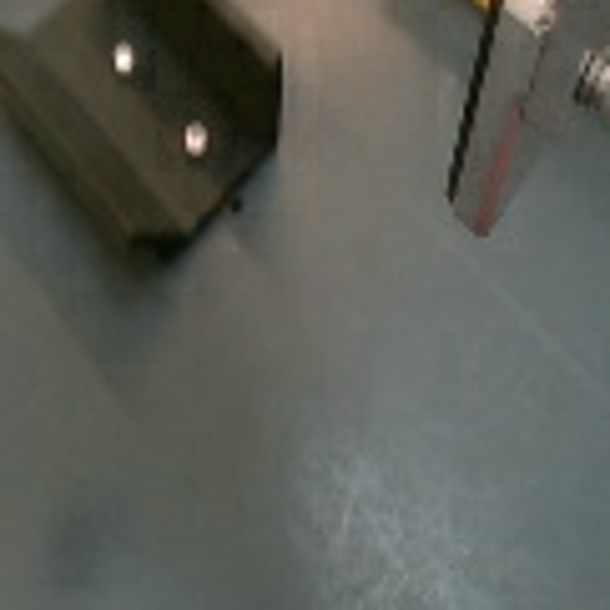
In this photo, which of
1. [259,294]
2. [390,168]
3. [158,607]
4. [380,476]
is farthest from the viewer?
[390,168]

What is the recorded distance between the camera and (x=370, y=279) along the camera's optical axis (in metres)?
0.338

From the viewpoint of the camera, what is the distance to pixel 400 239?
0.345 meters

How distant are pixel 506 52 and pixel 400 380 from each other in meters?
0.215

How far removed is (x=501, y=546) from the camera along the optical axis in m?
0.303

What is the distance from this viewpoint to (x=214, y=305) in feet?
1.083

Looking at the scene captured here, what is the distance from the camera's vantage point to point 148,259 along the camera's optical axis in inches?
13.21

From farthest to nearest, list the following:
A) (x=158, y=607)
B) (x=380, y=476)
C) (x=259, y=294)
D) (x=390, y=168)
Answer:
(x=390, y=168), (x=259, y=294), (x=380, y=476), (x=158, y=607)

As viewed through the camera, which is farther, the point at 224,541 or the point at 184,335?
the point at 184,335

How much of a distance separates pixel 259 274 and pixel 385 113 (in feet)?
0.287

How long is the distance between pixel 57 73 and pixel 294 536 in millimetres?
194

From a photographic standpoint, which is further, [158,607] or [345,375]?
[345,375]

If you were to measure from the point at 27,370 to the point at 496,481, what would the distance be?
0.612 feet

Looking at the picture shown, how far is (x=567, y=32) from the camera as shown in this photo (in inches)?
4.21

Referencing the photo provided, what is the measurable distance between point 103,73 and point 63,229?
0.063m

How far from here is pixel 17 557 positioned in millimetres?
292

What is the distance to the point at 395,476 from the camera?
31.0 cm

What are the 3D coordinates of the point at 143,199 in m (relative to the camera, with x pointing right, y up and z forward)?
(-0.068, 0.034, 0.329)

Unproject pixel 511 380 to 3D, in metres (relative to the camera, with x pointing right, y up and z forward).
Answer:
(0.083, -0.022, 0.325)

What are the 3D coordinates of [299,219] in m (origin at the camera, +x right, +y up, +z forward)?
(-0.002, 0.029, 0.346)

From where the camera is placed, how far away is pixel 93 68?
1.190 feet

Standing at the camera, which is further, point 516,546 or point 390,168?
point 390,168

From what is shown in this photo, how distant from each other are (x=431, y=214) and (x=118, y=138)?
0.468 ft
